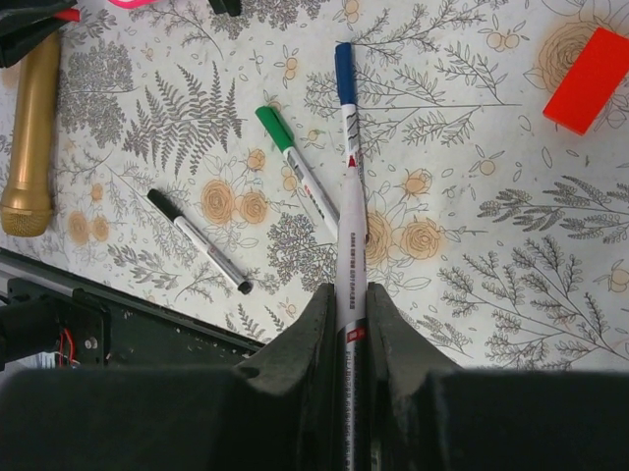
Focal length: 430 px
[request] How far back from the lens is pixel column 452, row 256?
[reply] That's 0.28 metres.
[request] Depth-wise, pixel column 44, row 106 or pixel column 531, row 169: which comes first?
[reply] Closer: pixel column 531, row 169
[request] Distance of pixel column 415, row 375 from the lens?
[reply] The depth is 0.07 metres.
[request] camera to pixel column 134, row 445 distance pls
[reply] That's 0.03 metres.
